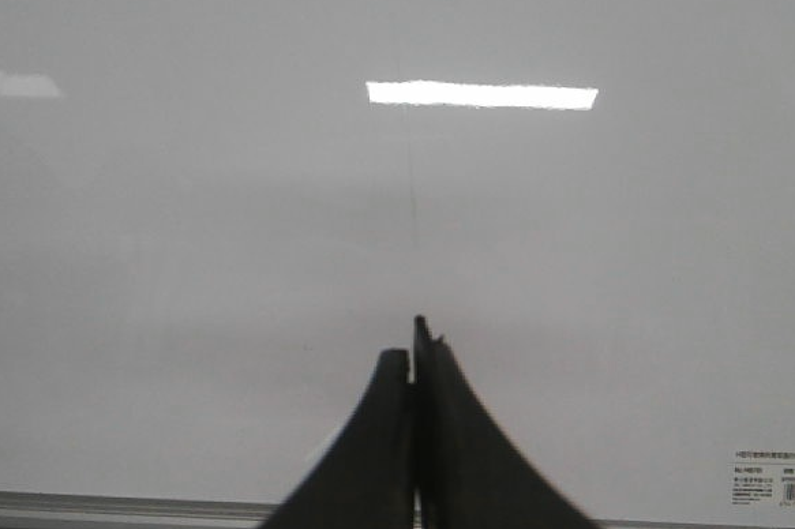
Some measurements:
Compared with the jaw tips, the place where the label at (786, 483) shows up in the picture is lower.
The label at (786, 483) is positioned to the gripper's right.
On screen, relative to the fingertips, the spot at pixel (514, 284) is higher.
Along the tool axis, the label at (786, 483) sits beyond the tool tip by 16.7 cm.
